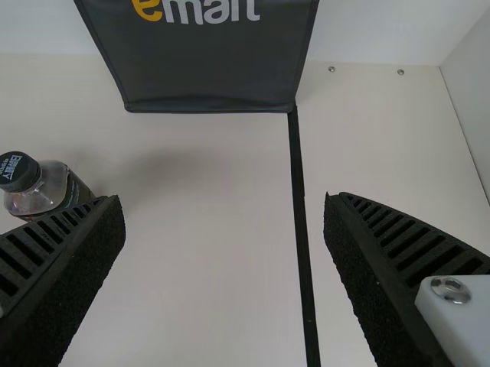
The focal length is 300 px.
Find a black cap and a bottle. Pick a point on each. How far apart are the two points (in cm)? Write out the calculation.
Black cap: at (19, 170), depth: about 29.3 cm
Bottle: at (40, 187), depth: about 31.4 cm
Gap across the image: about 1.9 cm
Depth gap = 31.4 - 29.3 = 2.1 cm
Distance = sqrt(gap across the image^2 + depth gap^2) = sqrt(1.9^2 + 2.1^2) = 2.8 cm
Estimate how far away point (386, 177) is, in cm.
49.3
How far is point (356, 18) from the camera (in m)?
0.52
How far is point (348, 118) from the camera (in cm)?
53.9
